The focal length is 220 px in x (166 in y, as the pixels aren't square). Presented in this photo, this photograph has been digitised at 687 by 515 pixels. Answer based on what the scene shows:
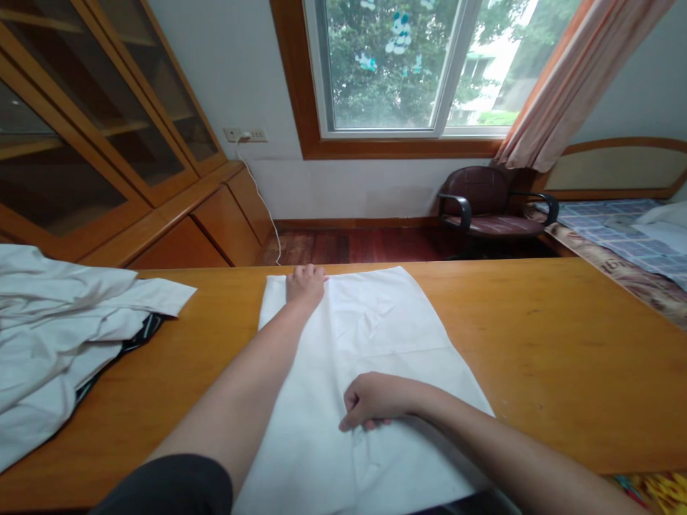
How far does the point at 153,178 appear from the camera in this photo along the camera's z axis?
1.503 meters

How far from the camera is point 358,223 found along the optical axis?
1.943 meters

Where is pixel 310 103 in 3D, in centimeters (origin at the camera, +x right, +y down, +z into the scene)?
(-17.5, -111.2, 122.8)

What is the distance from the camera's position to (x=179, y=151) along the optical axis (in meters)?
1.066

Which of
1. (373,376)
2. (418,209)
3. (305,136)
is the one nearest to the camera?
(373,376)

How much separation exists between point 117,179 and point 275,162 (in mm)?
923

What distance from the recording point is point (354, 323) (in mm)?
459

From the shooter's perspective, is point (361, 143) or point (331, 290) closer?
point (331, 290)

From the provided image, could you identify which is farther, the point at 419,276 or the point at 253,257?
the point at 253,257

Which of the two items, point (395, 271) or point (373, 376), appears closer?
point (373, 376)

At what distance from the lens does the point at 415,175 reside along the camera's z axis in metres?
1.557

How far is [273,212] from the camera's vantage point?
1786mm

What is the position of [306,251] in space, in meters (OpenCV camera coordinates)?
(-0.278, -0.056, 1.729)

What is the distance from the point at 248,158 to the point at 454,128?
51.84 inches

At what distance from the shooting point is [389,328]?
0.447m

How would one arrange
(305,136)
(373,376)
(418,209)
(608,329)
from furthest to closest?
(418,209) → (305,136) → (608,329) → (373,376)

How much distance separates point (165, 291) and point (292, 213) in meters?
1.385

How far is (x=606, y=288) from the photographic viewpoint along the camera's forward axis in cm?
51.6

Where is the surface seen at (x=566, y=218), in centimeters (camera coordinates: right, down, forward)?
(138.6, -32.4, 129.8)

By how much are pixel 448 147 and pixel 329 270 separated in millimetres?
1481

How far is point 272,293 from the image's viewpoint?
524 millimetres

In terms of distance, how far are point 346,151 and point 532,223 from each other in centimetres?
134.0

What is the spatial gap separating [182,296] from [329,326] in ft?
1.154
